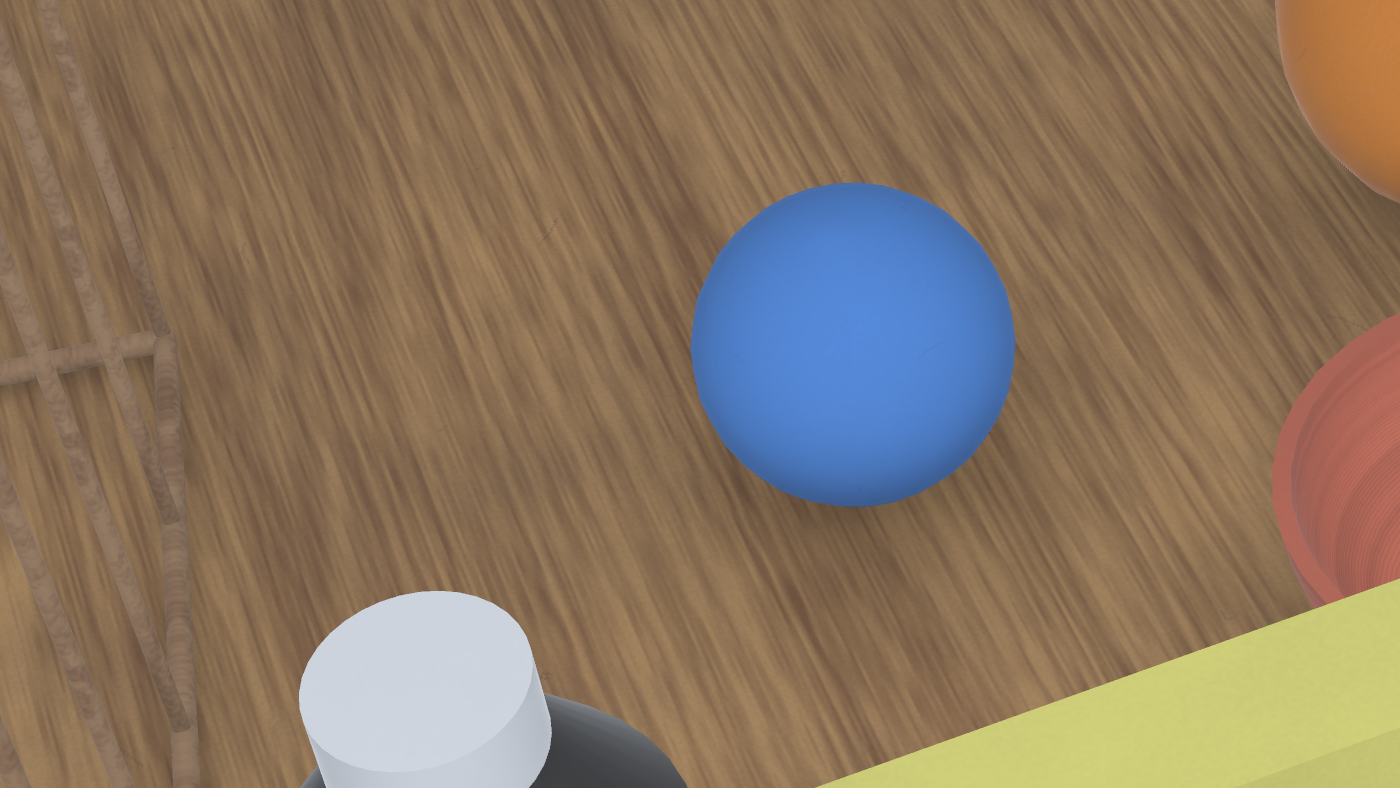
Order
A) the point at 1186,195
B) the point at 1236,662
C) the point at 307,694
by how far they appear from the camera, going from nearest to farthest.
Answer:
the point at 1236,662 → the point at 307,694 → the point at 1186,195

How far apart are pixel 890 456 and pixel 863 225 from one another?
3.8cm

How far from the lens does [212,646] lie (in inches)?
26.66

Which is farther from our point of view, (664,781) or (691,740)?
(691,740)

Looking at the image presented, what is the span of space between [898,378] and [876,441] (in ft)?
0.038

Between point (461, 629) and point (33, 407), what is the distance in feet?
0.818

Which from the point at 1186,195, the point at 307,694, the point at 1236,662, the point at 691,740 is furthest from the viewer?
the point at 1186,195

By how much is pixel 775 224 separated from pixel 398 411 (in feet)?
0.312

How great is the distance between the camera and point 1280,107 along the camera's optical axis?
2.403 ft

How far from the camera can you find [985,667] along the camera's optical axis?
646 millimetres

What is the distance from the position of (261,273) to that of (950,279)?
0.159 metres

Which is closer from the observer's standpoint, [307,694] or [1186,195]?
[307,694]

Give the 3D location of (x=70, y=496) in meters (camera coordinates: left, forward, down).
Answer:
(0.114, 0.709, 0.019)

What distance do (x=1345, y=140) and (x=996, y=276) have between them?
69 millimetres

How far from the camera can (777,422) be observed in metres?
0.645

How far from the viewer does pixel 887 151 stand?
0.741m

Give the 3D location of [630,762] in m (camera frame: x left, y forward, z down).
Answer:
(0.009, 0.516, 0.048)

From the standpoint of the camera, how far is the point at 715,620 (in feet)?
2.175

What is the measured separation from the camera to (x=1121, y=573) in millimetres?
656

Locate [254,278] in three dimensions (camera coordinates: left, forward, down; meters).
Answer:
(0.084, 0.744, -0.022)

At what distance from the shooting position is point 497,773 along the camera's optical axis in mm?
488

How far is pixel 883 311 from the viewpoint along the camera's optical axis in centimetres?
63.9
